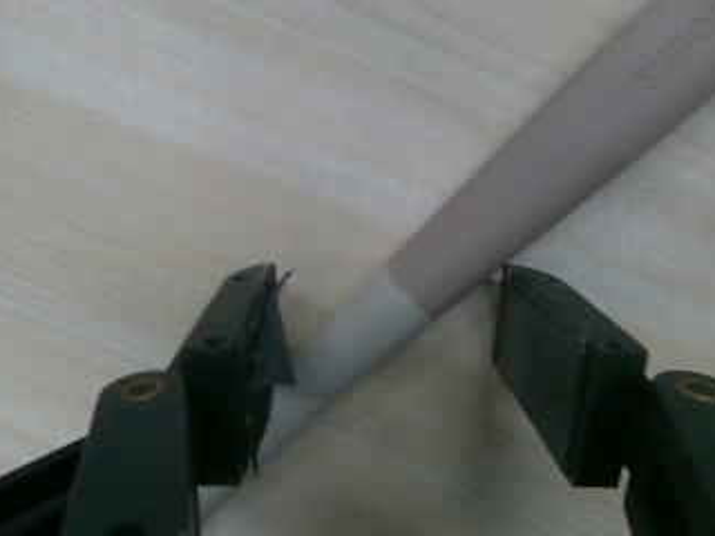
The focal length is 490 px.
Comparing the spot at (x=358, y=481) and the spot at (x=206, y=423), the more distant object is the spot at (x=358, y=481).
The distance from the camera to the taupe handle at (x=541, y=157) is 11 cm.
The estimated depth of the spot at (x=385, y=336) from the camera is 11 cm.
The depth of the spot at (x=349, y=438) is 12 cm.
